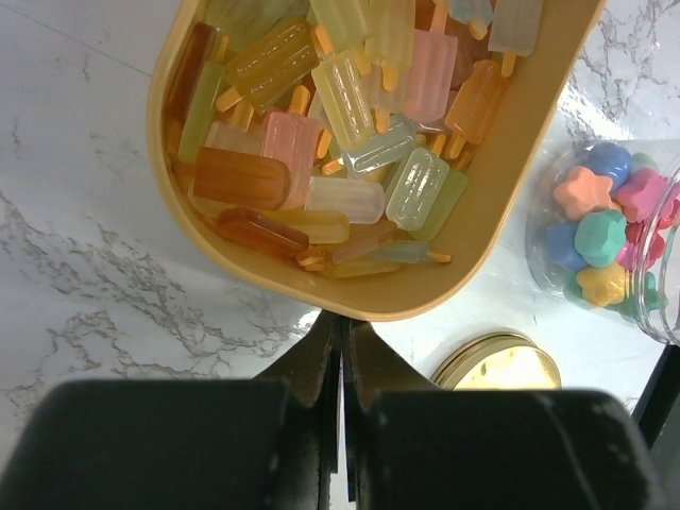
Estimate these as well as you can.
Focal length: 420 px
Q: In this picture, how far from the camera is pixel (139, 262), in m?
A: 0.131 m
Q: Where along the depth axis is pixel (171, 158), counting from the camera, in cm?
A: 11.3 cm
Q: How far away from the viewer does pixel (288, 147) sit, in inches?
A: 4.7 in
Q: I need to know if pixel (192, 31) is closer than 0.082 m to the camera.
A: no
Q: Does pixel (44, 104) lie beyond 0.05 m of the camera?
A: yes
